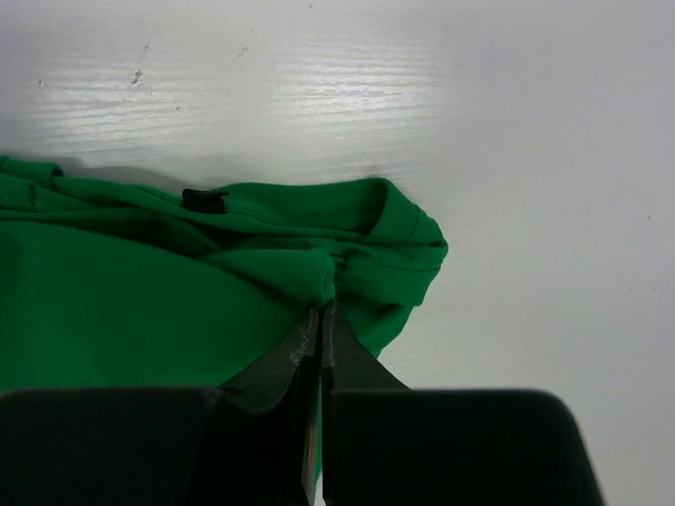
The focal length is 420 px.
Q1. Can you tell how far the spot at pixel column 177, row 39 is from the camera? (in centimetres) Answer in JSON.
A1. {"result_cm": 17.1}

Q2. From the spot at pixel column 439, row 56, how far is the bunched hem at pixel column 348, row 264? (in centimetres) Answer in JSON.
A2. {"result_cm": 10.7}

Q3. If you measured from the camera, how much farther would the spot at pixel column 386, row 190 be than the spot at pixel column 236, row 326? (in centimetres) Answer in JSON.
A3. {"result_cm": 3.9}

Q4. The spot at pixel column 386, row 190 is how far from the spot at pixel column 30, row 58? (in centimetres) Answer in JSON.
A4. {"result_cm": 15.6}

Q5. Judging from the image, how far is the spot at pixel column 236, row 326 from the spot at pixel column 177, row 39? (in centimetres) Answer in JSON.
A5. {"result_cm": 12.1}

Q6. Let me know the depth of the bunched hem at pixel column 348, row 264. (in centimetres) Answer in JSON.
A6. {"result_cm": 18.7}

